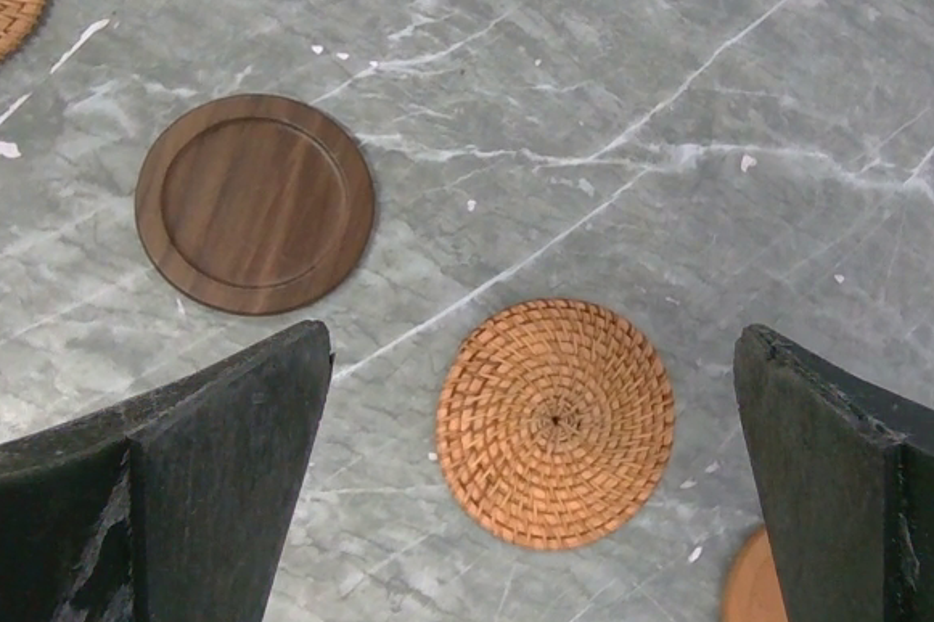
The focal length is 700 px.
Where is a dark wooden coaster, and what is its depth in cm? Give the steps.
Position in the image: (253, 177)
Endpoints: (135, 204), (373, 204)
Span in pixels = 373 − 135 = 238 px
True span ≈ 9.0 cm
Depth = focal length × true span ÷ span in pixels = 700 × 9.0 ÷ 238 = 26.5 cm
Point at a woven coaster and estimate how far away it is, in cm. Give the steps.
Position in the image: (557, 397)
Endpoints: (508, 541), (601, 309)
Span in pixels = √((601 − 508)² + (541 − 309)²) = 250 px
True span ≈ 10.6 cm
Depth = focal length × true span ÷ span in pixels = 700 × 10.6 ÷ 250 = 29.7 cm
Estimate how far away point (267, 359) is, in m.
0.119
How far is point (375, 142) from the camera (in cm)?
30.0
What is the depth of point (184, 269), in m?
0.269
